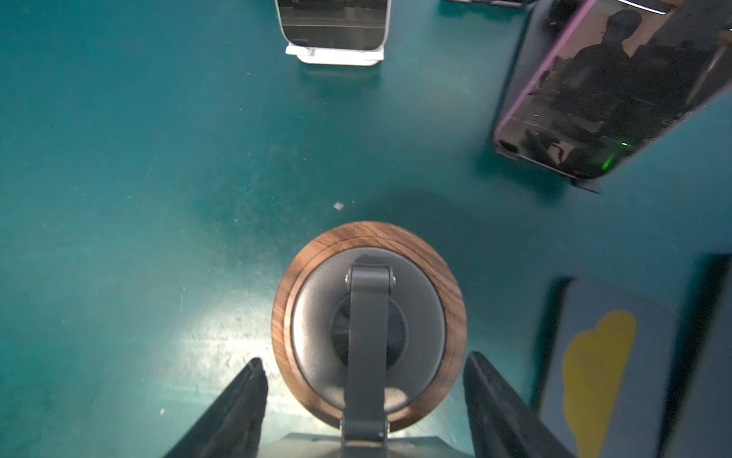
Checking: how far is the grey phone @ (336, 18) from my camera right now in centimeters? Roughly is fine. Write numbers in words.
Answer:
seventeen centimetres
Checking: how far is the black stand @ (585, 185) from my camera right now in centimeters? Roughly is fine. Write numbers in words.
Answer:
nineteen centimetres
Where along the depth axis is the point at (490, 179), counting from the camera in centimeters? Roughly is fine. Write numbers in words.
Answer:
twenty centimetres
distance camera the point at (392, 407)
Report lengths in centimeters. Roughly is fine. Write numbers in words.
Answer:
twelve centimetres
